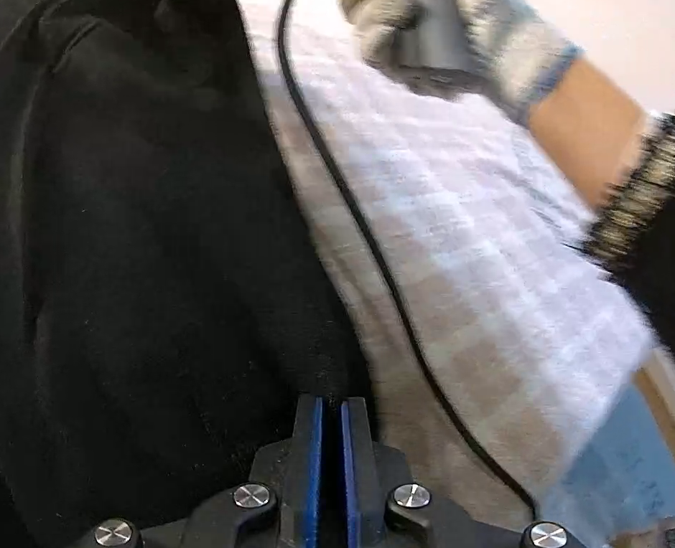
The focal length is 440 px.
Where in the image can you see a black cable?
(362,218)

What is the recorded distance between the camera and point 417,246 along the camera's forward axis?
25.1cm

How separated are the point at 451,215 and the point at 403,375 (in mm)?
137

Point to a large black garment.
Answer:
(54, 247)

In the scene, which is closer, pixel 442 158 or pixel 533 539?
pixel 533 539

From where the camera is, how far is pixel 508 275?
0.890ft

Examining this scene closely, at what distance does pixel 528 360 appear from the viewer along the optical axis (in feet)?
0.763

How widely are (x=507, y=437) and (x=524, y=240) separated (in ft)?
0.554

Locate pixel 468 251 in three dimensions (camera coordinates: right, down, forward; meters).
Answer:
(0.084, -0.015, 0.270)

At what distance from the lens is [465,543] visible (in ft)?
0.207

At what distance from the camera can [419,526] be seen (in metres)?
0.069

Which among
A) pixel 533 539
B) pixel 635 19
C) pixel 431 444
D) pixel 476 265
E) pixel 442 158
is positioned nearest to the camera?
pixel 533 539

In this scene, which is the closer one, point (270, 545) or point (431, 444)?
point (270, 545)

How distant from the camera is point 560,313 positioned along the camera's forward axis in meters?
0.276

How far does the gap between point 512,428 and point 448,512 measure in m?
0.147

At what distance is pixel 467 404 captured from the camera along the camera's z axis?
195 millimetres

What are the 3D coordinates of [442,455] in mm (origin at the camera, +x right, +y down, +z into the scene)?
(46, 78, 173)

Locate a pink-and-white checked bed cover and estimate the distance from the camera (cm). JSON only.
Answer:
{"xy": [477, 247], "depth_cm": 27.7}

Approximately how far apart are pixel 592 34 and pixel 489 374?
3.678ft

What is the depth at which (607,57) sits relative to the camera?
0.868 meters
